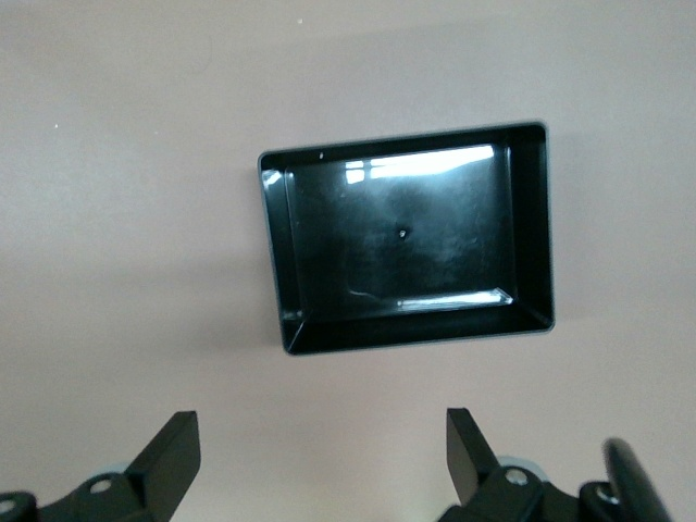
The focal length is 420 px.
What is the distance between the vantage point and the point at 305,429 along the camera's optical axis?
62.8 centimetres

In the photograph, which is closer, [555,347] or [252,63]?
[252,63]

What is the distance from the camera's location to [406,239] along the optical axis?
1.896 feet

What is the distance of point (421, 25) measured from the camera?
531 millimetres

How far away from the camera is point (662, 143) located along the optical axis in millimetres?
543

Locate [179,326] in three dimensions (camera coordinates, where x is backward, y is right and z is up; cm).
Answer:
(-60.8, -24.8, -9.3)

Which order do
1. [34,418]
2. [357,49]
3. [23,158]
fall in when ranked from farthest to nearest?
1. [34,418]
2. [23,158]
3. [357,49]

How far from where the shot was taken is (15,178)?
0.578 metres

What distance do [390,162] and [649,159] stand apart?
1.114 feet

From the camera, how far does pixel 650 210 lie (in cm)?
55.8

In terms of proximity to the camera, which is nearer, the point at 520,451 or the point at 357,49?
the point at 357,49

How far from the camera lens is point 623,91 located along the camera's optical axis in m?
0.535

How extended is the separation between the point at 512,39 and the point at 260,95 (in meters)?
0.331

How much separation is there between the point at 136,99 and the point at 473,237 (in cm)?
49.0

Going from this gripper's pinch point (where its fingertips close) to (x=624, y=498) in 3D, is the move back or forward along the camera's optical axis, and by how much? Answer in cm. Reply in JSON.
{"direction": "back", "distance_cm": 7.2}

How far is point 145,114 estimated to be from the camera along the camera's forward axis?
0.560 metres

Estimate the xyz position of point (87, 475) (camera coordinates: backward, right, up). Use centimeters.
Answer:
(-65.3, -41.3, -33.4)

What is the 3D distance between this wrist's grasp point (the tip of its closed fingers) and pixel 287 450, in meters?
0.529

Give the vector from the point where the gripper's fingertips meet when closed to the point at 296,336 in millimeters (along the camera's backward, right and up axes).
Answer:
(-379, -59, -35)

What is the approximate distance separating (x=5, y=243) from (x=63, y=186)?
0.122 metres

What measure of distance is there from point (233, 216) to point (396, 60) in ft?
0.980

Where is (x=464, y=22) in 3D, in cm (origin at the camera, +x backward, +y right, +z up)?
(-52.8, 14.4, 30.4)

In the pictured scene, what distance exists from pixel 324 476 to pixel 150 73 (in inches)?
24.65

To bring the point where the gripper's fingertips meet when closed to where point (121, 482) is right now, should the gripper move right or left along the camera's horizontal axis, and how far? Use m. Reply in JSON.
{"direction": "left", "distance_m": 0.047}

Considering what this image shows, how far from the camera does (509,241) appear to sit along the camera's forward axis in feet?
1.883

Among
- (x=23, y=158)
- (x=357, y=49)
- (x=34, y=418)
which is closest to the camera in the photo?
(x=357, y=49)

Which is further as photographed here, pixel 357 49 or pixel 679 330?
pixel 679 330
